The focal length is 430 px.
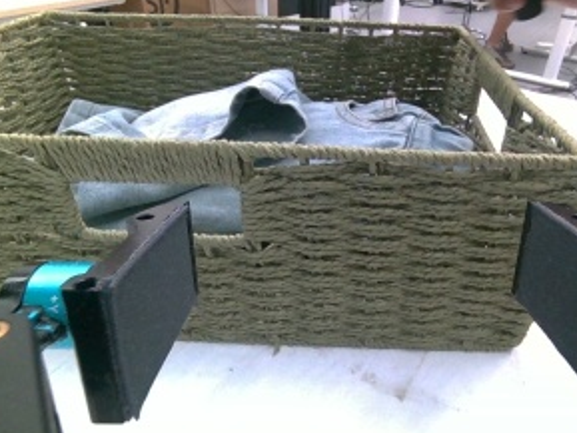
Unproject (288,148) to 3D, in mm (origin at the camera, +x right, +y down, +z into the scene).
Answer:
(0, -28, 179)

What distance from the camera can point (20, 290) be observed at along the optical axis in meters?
0.079

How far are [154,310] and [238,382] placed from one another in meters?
0.161

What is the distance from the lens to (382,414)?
0.689 feet

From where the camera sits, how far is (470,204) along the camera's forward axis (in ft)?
0.612

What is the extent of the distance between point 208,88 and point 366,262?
0.284 metres

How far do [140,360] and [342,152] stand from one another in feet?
0.403

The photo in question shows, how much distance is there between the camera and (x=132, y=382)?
0.240 feet

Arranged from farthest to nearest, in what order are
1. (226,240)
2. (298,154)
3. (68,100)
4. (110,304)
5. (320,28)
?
1. (68,100)
2. (320,28)
3. (226,240)
4. (298,154)
5. (110,304)

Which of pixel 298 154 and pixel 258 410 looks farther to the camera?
pixel 258 410

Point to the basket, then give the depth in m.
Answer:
(374, 230), 0.197 m

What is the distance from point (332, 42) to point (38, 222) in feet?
0.941

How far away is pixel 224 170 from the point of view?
0.612 feet

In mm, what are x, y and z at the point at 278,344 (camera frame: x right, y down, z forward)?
(-5, 71, 241)

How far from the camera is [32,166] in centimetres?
19.6

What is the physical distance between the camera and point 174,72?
41.8 cm

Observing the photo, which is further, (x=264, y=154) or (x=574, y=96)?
(x=574, y=96)

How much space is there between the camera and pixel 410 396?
0.217 meters
